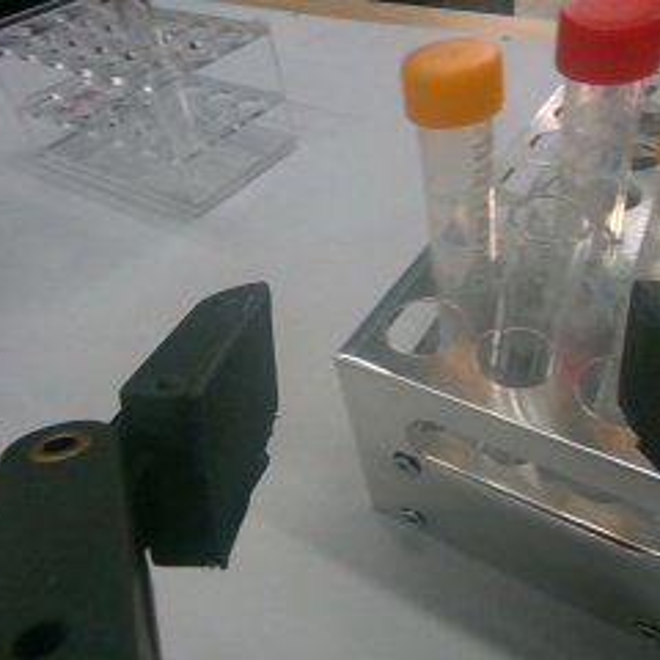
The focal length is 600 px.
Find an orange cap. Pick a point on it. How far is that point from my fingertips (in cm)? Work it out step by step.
Where the fingertips would meet: pixel (453, 364), depth ≈ 11.2 cm
Orange cap: pixel (452, 70), depth ≈ 11.5 cm
Ahead = object depth - fingertip depth = 11.5 - 11.2 = 0.3 cm
Right of the fingertips ≈ 0.0 cm
Down from the fingertips ≈ -5.7 cm
Straight-line distance = √(ahead² + right² + down²) = √(0.3² + 0.0² + (-5.7)²) = 5.7 cm
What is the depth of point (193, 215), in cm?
32.0
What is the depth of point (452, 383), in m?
0.13
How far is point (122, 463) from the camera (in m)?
0.07
